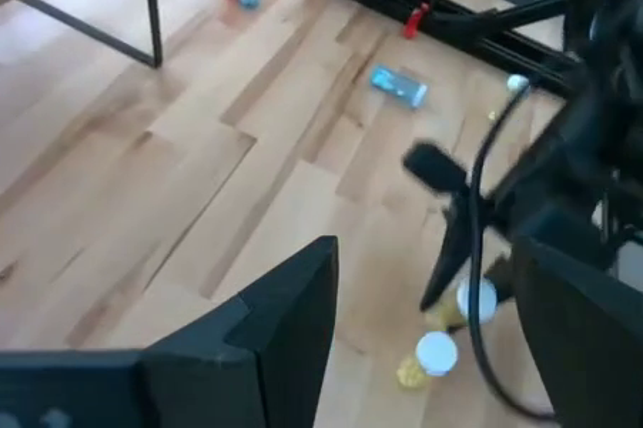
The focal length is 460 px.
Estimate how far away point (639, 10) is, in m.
0.27
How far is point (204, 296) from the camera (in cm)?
34.0
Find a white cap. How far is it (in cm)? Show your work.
Pixel: (435, 348)
Opposite edges: (421, 338), (451, 368)
Apparent size = √((451 − 421)² + (368 − 338)²) = 42 px
True size ≈ 2.7 cm
Depth = focal length × true size ÷ apparent size = 460 × 2.7 ÷ 42 = 29.6 cm
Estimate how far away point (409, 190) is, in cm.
45.4
